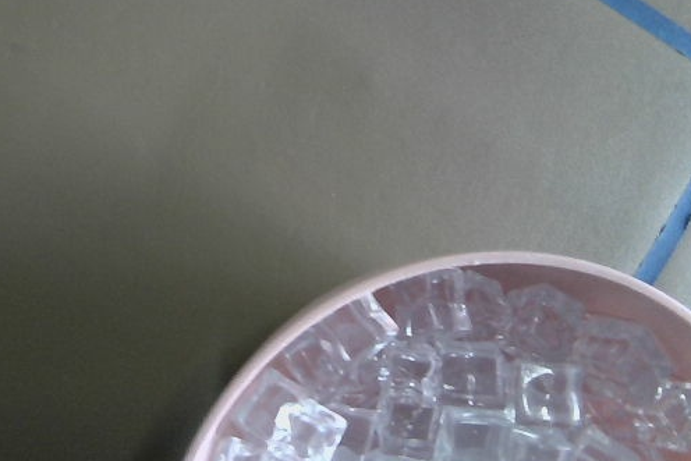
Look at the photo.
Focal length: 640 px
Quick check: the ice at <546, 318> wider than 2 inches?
No.
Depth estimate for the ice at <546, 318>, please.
0.239 metres.
